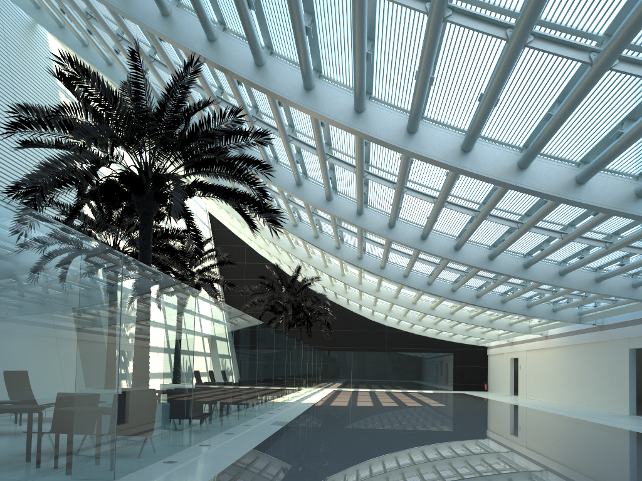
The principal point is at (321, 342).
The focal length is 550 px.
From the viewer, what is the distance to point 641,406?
24.4 m

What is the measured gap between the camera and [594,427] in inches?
568

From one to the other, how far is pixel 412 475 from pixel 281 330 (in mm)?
33490

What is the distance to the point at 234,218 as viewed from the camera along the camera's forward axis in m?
34.3

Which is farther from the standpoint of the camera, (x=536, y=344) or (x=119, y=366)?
(x=536, y=344)

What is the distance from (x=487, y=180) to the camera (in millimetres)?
9126

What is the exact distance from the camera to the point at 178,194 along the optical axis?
28.3 feet

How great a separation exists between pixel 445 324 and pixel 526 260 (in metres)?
18.5

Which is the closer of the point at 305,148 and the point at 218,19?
the point at 218,19

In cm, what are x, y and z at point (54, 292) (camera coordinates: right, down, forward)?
(-244, -46, 501)

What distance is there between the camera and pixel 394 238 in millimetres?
15149

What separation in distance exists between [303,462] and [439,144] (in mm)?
5624

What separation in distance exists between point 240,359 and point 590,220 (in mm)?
7922

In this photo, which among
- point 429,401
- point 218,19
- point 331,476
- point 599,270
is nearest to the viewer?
point 331,476

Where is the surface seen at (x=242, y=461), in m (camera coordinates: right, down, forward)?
(-1.15, 1.76, 8.06)

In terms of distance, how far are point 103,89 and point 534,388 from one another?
25.5 meters

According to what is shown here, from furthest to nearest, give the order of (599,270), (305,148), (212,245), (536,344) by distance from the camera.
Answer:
(212,245) > (536,344) > (599,270) > (305,148)

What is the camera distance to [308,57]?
8.38 m

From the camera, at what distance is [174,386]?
8284mm

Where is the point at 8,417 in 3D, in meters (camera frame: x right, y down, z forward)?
(-2.50, 0.60, 4.38)

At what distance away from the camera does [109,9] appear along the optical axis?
10930 mm

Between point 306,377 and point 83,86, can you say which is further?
point 306,377

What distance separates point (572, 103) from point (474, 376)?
111 feet
